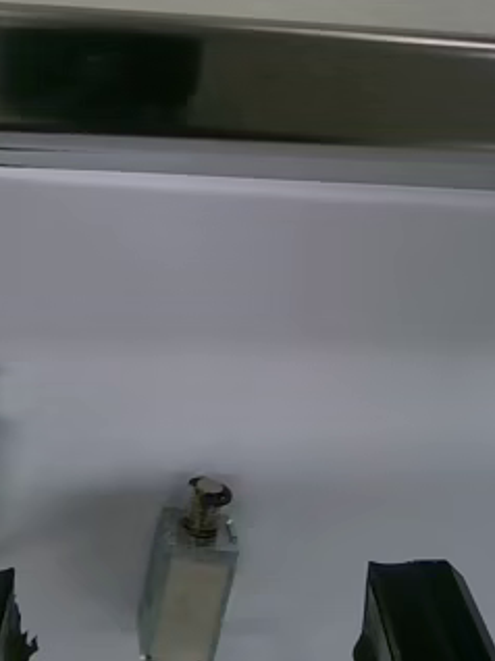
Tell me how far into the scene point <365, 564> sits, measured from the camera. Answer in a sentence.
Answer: From the lens, point <365, 564> is about 14.2 cm away.
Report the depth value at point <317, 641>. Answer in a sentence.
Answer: In this image, the depth of point <317, 641> is roughly 14.6 cm.
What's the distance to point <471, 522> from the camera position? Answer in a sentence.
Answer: The camera is separated from point <471, 522> by 14.2 cm.
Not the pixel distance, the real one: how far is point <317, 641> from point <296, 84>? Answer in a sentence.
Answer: As the crow flies, point <317, 641> to point <296, 84> is 10.1 cm.
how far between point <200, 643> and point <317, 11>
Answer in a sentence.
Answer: The distance from point <200, 643> to point <317, 11> is 9.5 cm.
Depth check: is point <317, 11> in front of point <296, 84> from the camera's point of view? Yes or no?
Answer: no
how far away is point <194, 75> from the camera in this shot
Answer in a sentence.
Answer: The distance from the camera to point <194, 75> is 7.8 cm.
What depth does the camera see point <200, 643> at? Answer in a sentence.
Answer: The camera is separated from point <200, 643> by 13.1 cm.
